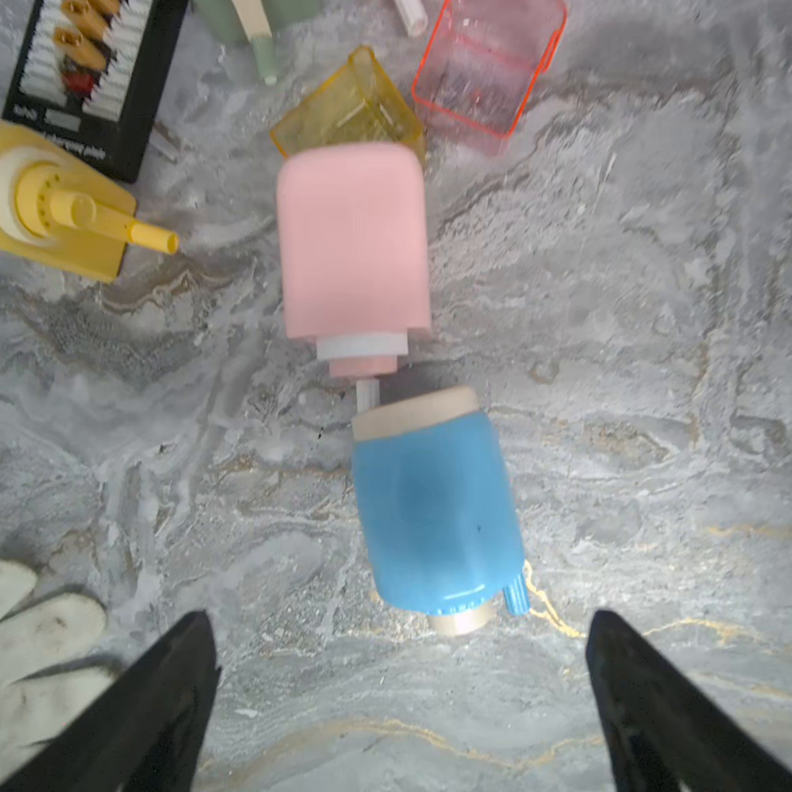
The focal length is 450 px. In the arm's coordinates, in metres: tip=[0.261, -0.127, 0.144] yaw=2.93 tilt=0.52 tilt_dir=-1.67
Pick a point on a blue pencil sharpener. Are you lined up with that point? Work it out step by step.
Blue pencil sharpener: pixel (436, 504)
Spot straight below the gripper: (413, 555)
Error right in the image ≈ 0.008 m
Error up in the image ≈ 0.016 m
Image right, in the arm's axes = (cos(yaw), sin(yaw)) = (cos(2.93), sin(2.93)) = (-0.978, 0.210)
Image up, in the arm's axes = (-sin(yaw), cos(yaw)) = (-0.210, -0.978)
Move = error right × image right + error up × image up = 0.008 × (-0.978, 0.210) + 0.016 × (-0.210, -0.978) = (-0.011, -0.014) m
New position = tip + move = (0.261, -0.127) + (-0.011, -0.014) = (0.250, -0.141) m
Length of the move = √((-0.011)² + (-0.014)²) = 0.018 m
Lined up (within 0.02 m)? 0.018 < 0.02, so yes
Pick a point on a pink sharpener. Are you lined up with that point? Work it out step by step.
Pink sharpener: pixel (352, 238)
Spot straight below the gripper: (413, 555)
Error right in the image ≈ -0.021 m
Error up in the image ≈ 0.101 m
Image right, in the arm's axes = (cos(yaw), sin(yaw)) = (cos(2.93), sin(2.93)) = (-0.978, 0.210)
Image up, in the arm's axes = (-sin(yaw), cos(yaw)) = (-0.210, -0.978)
Move = error right × image right + error up × image up = -0.021 × (-0.978, 0.210) + 0.101 × (-0.210, -0.978) = (-0.001, -0.103) m
New position = tip + move = (0.261, -0.127) + (-0.001, -0.103) = (0.260, -0.230) m
Length of the move = √((-0.001)² + (-0.103)²) = 0.103 m
Lined up (within 0.02 m)? 0.103 ≥ 0.02, so no
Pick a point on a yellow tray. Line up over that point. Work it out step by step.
Yellow tray: pixel (352, 106)
Spot straight below the gripper: (413, 555)
Error right in the image ≈ -0.033 m
Error up in the image ≈ 0.187 m
Image right, in the arm's axes = (cos(yaw), sin(yaw)) = (cos(2.93), sin(2.93)) = (-0.978, 0.210)
Image up, in the arm's axes = (-sin(yaw), cos(yaw)) = (-0.210, -0.978)
Move = error right × image right + error up × image up = -0.033 × (-0.978, 0.210) + 0.187 × (-0.210, -0.978) = (-0.007, -0.190) m
New position = tip + move = (0.261, -0.127) + (-0.007, -0.190) = (0.254, -0.317) m
Length of the move = √((-0.007)² + (-0.190)²) = 0.190 m
Already lined up (within 0.02 m)? 0.190 ≥ 0.02, so no
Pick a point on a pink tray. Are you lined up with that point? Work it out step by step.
Pink tray: pixel (487, 69)
Spot straight below the gripper: (413, 555)
Error right in the image ≈ 0.036 m
Error up in the image ≈ 0.206 m
Image right, in the arm's axes = (cos(yaw), sin(yaw)) = (cos(2.93), sin(2.93)) = (-0.978, 0.210)
Image up, in the arm's axes = (-sin(yaw), cos(yaw)) = (-0.210, -0.978)
Move = error right × image right + error up × image up = 0.036 × (-0.978, 0.210) + 0.206 × (-0.210, -0.978) = (-0.078, -0.194) m
New position = tip + move = (0.261, -0.127) + (-0.078, -0.194) = (0.183, -0.321) m
Length of the move = √((-0.078)² + (-0.194)²) = 0.209 m
Lined up (within 0.02 m)? 0.209 ≥ 0.02, so no
